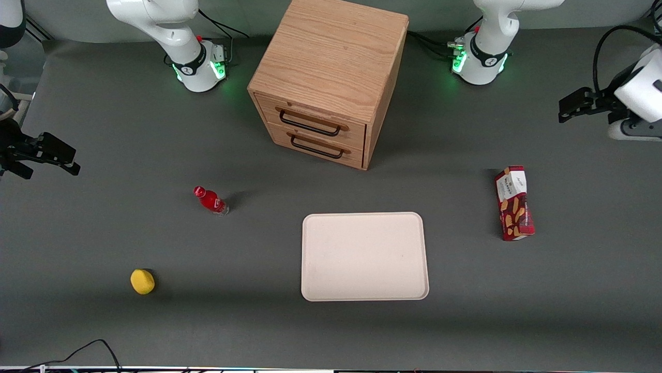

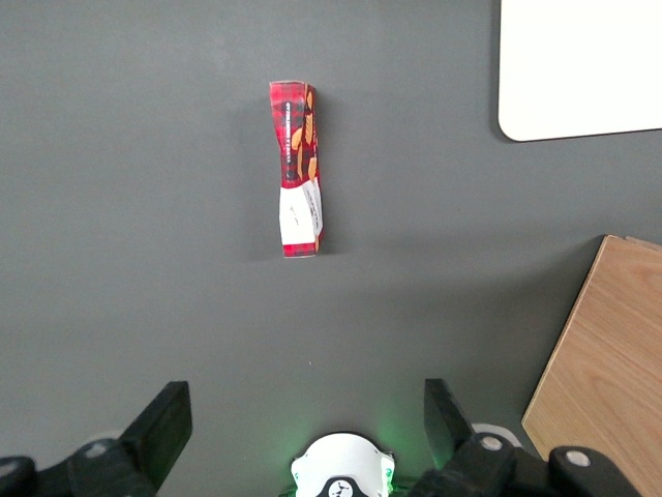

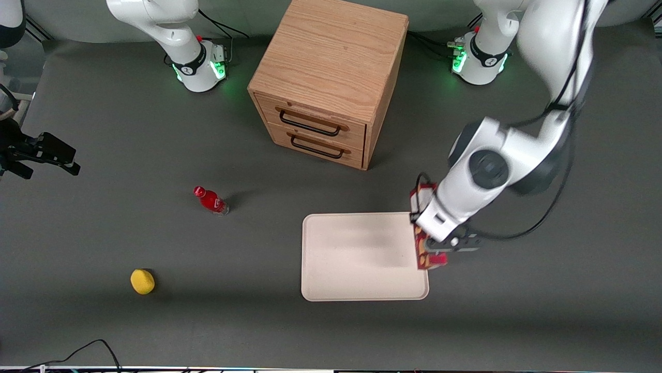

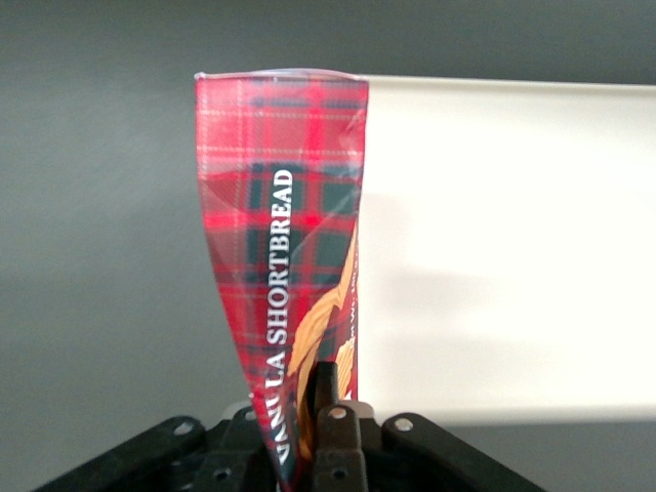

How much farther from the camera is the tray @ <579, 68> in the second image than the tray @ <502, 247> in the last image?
203 mm
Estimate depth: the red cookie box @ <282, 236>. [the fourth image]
97 mm
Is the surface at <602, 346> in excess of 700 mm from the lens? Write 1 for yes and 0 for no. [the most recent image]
0
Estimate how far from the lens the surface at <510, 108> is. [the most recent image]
317 mm
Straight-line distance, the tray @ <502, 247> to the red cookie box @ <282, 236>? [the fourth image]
277 mm
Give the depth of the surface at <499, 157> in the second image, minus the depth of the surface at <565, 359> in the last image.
225 mm
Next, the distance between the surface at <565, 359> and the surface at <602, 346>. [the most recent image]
34 mm
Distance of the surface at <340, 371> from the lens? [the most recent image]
155 mm
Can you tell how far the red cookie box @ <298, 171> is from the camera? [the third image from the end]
484 mm
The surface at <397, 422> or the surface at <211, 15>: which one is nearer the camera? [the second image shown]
the surface at <211, 15>
